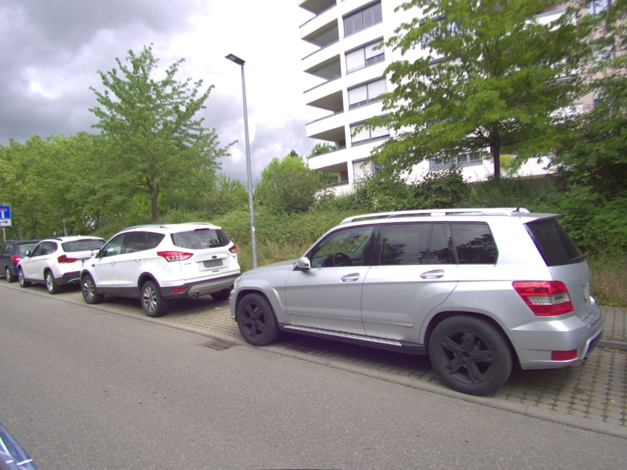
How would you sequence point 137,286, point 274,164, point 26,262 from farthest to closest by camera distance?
1. point 274,164
2. point 26,262
3. point 137,286

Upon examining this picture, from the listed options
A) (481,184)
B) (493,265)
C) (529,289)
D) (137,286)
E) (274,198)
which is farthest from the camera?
(274,198)

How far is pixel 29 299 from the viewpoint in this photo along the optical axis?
1019 cm

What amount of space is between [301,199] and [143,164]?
7.12 metres

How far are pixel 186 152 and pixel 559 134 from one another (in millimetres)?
15170

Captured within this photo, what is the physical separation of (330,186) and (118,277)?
704cm

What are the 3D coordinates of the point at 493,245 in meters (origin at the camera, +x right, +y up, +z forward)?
(1.61, -0.09, 3.53)

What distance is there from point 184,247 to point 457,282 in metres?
4.99

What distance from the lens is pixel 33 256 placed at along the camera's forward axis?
11.8m

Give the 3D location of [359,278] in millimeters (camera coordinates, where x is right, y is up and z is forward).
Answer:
(484, -441, 4139)

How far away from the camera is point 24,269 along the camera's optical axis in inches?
474

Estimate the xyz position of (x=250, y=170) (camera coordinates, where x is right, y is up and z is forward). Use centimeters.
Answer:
(-173, 174, 1070)

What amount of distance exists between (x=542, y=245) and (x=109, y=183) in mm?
16570

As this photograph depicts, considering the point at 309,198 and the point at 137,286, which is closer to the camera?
the point at 137,286

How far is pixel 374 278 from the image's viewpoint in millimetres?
4052

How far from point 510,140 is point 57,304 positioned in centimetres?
1257

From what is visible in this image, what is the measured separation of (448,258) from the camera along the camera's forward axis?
370cm

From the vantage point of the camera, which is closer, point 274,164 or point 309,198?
point 309,198

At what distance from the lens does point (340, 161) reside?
3064 cm

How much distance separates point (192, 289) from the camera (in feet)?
22.6

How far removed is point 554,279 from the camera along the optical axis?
10.5ft

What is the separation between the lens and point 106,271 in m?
8.14
